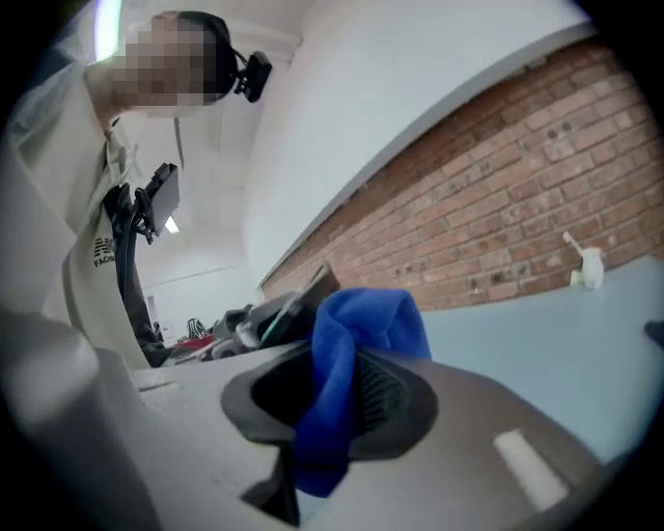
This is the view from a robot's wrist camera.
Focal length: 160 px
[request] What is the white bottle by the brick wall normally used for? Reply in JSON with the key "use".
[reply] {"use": "holding and dispensing liquid"}
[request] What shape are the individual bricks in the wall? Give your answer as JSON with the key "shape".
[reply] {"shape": "rectangular"}
[request] Which of the surface at column 315, row 267 and the surface at column 383, row 358 is at the front, depth-wise?
[reply] the surface at column 383, row 358
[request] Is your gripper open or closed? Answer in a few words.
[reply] Closed on a blue cloth.
[request] Say which is nearer to the lens: the cloth at column 347, row 362 or the surface at column 293, row 134.
[reply] the cloth at column 347, row 362
[request] Pick the farther one: the surface at column 340, row 332 or the surface at column 463, row 179.
[reply] the surface at column 463, row 179
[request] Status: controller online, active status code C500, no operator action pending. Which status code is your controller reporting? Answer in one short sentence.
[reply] The controller is reporting status code C500.
[request] Which one's further back, the surface at column 368, row 230 or the surface at column 229, row 137?
[reply] the surface at column 229, row 137
